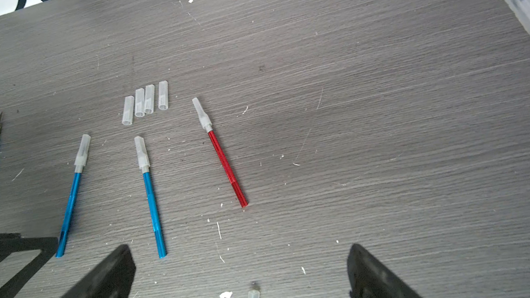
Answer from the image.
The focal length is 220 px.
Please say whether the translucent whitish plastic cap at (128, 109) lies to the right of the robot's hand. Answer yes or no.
no
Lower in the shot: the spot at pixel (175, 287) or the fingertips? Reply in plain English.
The spot at pixel (175, 287) is lower in the shot.
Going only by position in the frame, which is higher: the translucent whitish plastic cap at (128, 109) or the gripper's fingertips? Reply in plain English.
The translucent whitish plastic cap at (128, 109) is higher in the frame.
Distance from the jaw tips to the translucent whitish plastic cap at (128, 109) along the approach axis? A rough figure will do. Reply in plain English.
About 9 inches along the axis.
